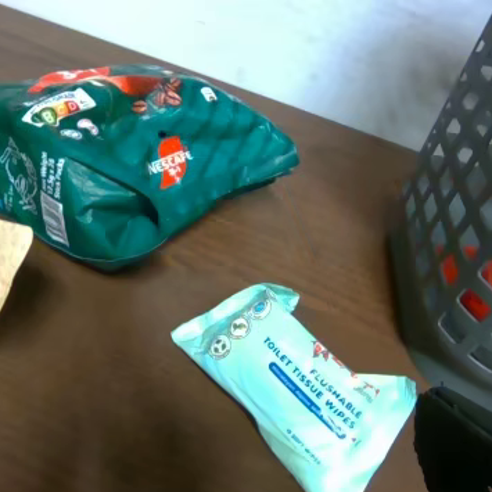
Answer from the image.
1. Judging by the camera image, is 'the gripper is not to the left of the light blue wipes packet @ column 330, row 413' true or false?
False
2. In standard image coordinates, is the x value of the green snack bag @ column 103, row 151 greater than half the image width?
No
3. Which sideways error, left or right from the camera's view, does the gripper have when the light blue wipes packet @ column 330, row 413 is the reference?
Left
